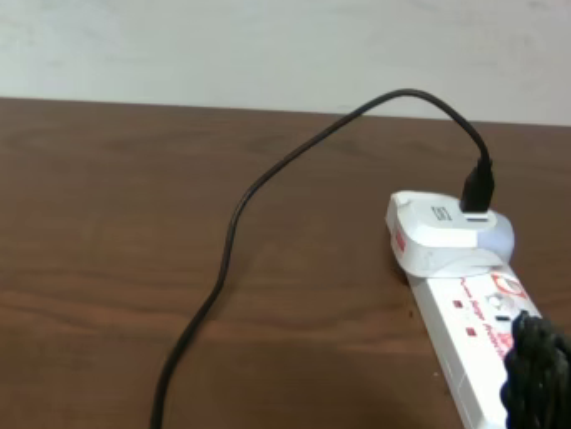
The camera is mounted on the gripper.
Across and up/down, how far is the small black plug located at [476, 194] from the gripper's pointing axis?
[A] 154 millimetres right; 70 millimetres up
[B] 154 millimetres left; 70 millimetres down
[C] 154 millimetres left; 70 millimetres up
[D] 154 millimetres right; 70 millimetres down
D
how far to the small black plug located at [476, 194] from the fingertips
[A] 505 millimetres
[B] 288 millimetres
B
